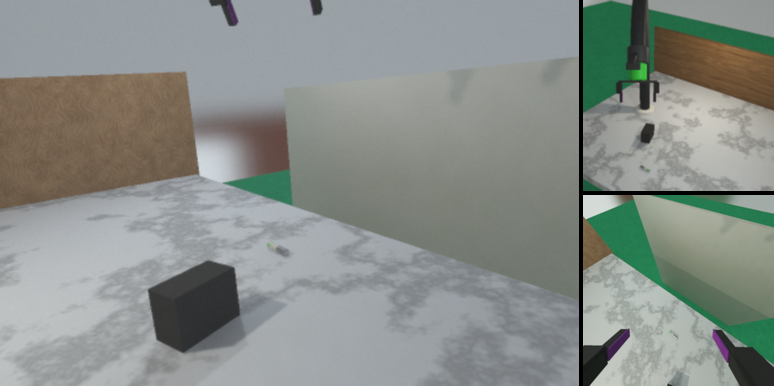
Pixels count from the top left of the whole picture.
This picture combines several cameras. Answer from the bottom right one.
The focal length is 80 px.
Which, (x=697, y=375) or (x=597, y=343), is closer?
(x=697, y=375)

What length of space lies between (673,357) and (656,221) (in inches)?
32.92

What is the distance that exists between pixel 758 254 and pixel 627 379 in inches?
29.79

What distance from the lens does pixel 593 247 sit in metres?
0.547

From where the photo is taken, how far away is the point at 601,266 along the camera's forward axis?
1.901 ft

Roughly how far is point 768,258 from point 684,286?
80.6 centimetres

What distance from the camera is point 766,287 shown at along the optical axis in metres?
0.482

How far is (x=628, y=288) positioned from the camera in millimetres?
493

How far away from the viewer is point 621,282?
1.685ft

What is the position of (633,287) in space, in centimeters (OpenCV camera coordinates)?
(-26.5, -1.7, 49.4)

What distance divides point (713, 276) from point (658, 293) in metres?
0.462

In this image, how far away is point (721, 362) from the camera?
326mm

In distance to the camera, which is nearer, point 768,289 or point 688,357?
point 688,357

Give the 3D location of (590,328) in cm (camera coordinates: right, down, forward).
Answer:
(-41.1, 17.7, 39.6)

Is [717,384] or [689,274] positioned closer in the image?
[717,384]

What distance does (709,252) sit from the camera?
0.544m

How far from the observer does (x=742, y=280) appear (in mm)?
542

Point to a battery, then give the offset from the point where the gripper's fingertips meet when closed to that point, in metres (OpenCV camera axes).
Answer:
(673, 334), offset (-0.014, 0.141, 0.261)
